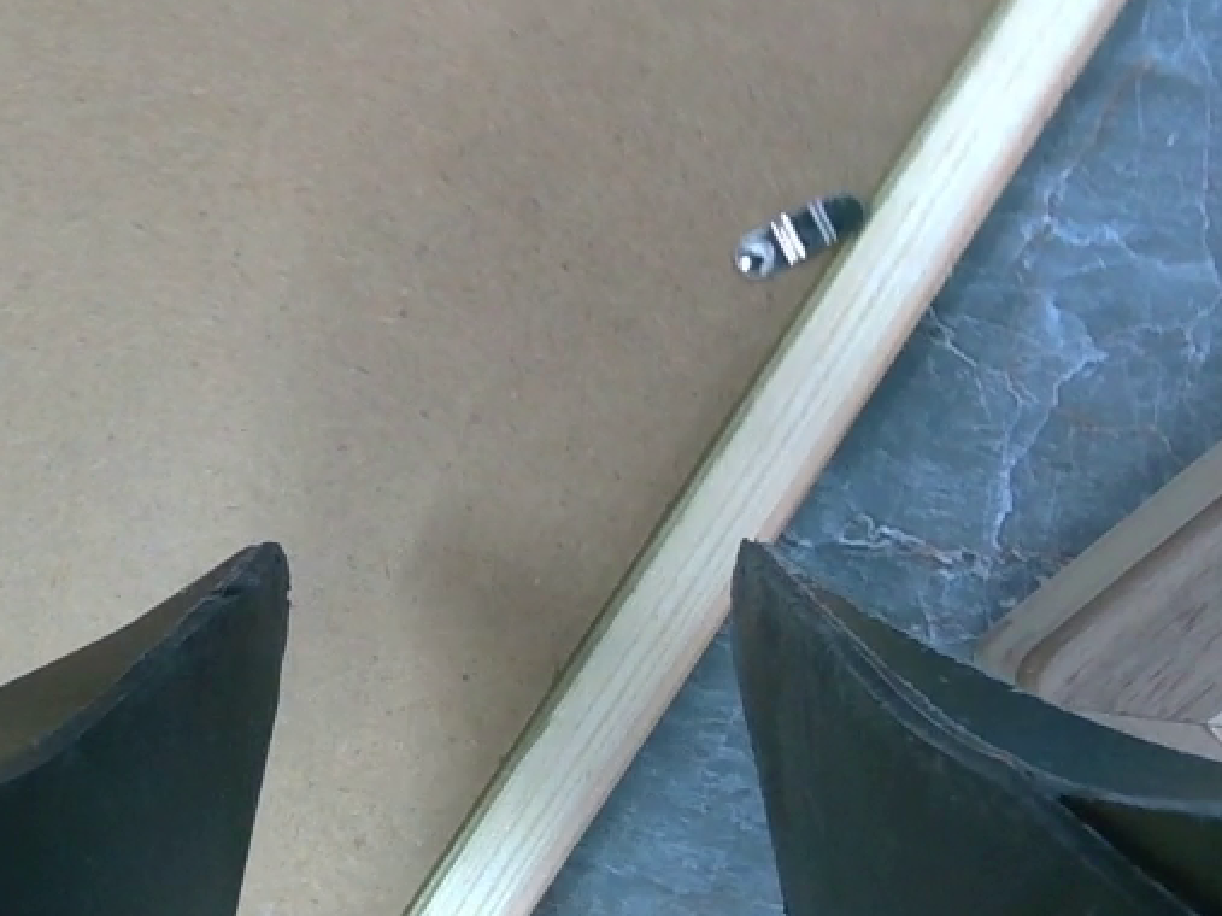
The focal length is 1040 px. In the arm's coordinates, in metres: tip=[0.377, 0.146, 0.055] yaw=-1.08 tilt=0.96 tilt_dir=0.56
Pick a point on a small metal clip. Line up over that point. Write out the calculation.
Small metal clip: pixel (815, 225)
Where the gripper would land: (534, 554)
Offset right in the picture ≈ 0.052 m
Offset up in the picture ≈ 0.059 m
Picture right, in the arm's axes = (cos(yaw), sin(yaw)) = (cos(-1.08), sin(-1.08)) = (0.471, -0.882)
Picture up, in the arm's axes = (-sin(yaw), cos(yaw)) = (0.882, 0.471)
Move = offset right × picture right + offset up × picture up = 0.052 × (0.471, -0.882) + 0.059 × (0.882, 0.471) = (0.077, -0.018) m
New position = tip + move = (0.377, 0.146) + (0.077, -0.018) = (0.454, 0.128) m
Length of the move = √(0.077² + (-0.018)²) = 0.079 m
Lined up already (within 0.02 m)? 0.079 ≥ 0.02, so no
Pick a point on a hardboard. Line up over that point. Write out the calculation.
Hardboard: pixel (126, 218)
Where the gripper would land: (534, 554)
Offset right in the picture ≈ -0.080 m
Offset up in the picture ≈ 0.065 m
Picture right, in the arm's axes = (cos(yaw), sin(yaw)) = (cos(-1.08), sin(-1.08)) = (0.471, -0.882)
Picture up, in the arm's axes = (-sin(yaw), cos(yaw)) = (0.882, 0.471)
Move = offset right × picture right + offset up × picture up = -0.080 × (0.471, -0.882) + 0.065 × (0.882, 0.471) = (0.020, 0.101) m
New position = tip + move = (0.377, 0.146) + (0.020, 0.101) = (0.397, 0.247) m
Length of the move = √(0.020² + 0.101²) = 0.103 m
Lined up already (within 0.02 m)? 0.103 ≥ 0.02, so no
